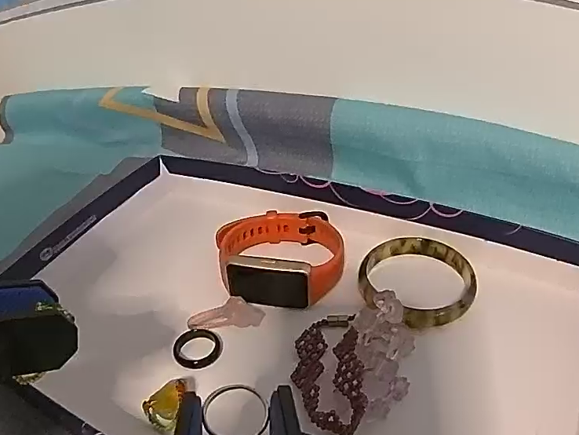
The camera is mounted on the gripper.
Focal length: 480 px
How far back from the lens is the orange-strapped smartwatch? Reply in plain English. It's 23.1 cm away.
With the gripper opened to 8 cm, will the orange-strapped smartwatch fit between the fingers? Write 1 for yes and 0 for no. 1
